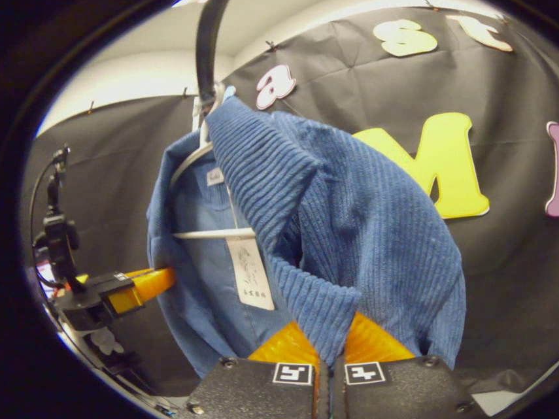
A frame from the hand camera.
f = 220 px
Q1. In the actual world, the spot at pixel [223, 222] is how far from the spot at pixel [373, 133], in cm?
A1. 49.2 centimetres.

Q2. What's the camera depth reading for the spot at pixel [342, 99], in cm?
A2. 56.0 centimetres.

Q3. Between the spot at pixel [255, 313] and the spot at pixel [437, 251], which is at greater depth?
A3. The spot at pixel [255, 313].

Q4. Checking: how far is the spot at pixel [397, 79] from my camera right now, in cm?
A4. 42.7 centimetres.

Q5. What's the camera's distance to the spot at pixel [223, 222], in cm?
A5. 19.9 centimetres.

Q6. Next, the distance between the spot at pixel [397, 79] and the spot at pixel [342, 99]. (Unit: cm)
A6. 19.3 centimetres.

